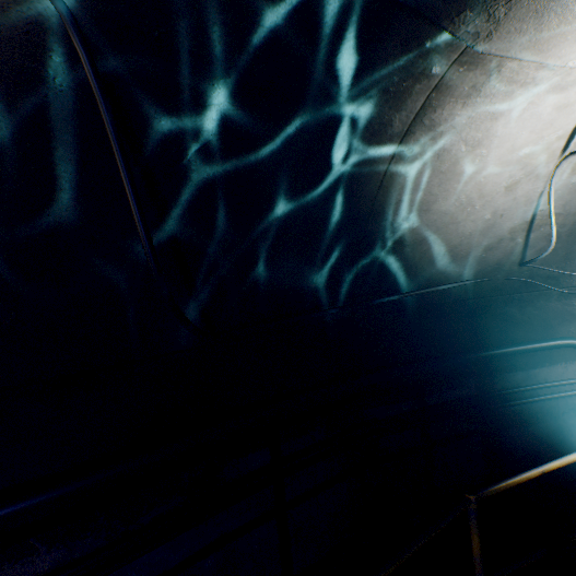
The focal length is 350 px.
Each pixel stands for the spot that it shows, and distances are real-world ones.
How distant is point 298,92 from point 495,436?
424cm

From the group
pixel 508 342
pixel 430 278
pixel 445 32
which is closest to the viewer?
pixel 445 32

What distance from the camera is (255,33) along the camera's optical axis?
4.75 ft

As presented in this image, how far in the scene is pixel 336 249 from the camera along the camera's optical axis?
299cm

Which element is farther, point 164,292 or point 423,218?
point 423,218

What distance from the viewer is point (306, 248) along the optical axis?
9.18 feet

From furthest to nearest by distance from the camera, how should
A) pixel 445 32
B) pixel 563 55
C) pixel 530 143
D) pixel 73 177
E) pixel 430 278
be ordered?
pixel 430 278 > pixel 530 143 > pixel 563 55 > pixel 445 32 > pixel 73 177

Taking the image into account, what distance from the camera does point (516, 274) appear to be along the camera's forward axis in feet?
12.8

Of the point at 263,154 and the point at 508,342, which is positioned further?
the point at 508,342

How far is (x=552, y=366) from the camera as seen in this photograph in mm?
4185

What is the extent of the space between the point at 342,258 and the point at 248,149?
1421 mm

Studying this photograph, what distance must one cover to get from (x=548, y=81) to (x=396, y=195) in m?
1.21

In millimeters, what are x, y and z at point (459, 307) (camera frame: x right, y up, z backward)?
(1884, -201, -3860)

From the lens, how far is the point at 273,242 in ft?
8.47

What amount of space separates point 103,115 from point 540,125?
3.08 meters

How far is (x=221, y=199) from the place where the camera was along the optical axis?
214cm

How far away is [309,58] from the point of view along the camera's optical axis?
5.39ft

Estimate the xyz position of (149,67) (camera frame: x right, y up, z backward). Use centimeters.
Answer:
(-58, 93, -141)

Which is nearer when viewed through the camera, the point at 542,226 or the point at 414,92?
the point at 414,92

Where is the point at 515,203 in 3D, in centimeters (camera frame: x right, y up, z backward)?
(224, 84, -340)

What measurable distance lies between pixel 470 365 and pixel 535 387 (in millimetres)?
841

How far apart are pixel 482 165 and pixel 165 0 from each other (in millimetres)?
2700

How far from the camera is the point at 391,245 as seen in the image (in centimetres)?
325
